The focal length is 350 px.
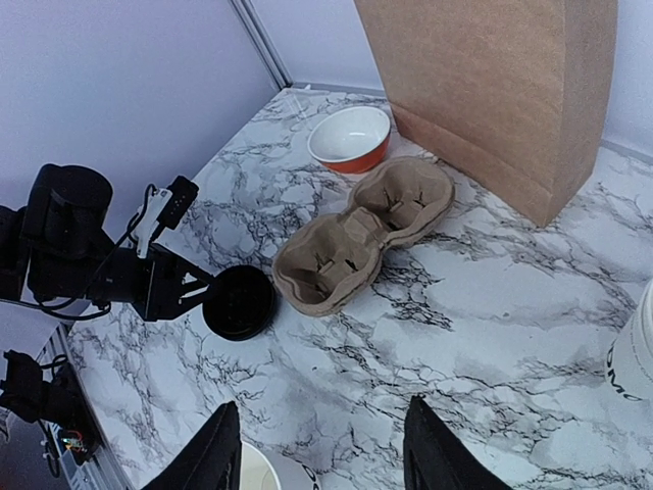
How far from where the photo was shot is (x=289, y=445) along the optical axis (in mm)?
308

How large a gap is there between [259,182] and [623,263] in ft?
1.710

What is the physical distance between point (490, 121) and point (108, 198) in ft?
1.157

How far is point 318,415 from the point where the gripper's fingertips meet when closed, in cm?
25.2

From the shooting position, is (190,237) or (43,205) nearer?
(43,205)

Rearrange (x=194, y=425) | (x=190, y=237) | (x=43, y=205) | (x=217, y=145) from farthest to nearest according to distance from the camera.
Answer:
(x=217, y=145) > (x=190, y=237) > (x=194, y=425) > (x=43, y=205)

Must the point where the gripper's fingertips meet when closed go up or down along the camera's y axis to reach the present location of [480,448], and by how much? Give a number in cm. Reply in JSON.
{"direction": "down", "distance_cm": 12.5}

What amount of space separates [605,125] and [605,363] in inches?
12.92

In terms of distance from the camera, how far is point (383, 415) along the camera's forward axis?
295mm

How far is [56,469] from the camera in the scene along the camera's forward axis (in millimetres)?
373

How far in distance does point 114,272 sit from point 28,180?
0.372 m

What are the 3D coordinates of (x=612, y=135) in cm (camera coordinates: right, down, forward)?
(41.1, -14.9, 35.4)

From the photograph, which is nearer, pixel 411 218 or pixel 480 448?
pixel 480 448

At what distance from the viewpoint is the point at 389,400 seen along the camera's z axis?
0.301m

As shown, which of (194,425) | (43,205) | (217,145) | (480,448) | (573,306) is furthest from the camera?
(217,145)

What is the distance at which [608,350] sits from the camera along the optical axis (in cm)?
23.7

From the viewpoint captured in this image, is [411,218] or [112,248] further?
[411,218]

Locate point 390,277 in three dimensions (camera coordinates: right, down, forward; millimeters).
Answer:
(79, 38, 377)

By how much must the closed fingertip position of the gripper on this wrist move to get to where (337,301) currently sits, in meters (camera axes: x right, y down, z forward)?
(0.017, 0.003, 0.229)

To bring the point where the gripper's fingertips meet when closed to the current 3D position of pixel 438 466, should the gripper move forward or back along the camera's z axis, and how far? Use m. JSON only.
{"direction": "back", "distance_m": 0.030}

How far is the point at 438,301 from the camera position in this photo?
1.113 feet

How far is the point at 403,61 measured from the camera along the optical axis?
0.349 m

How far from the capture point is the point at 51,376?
49.1 centimetres

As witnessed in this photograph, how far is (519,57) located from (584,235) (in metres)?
0.213

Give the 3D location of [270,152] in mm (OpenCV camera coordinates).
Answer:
(-83, -157, 602)

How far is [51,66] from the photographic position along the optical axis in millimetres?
417

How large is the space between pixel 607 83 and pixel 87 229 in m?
0.491
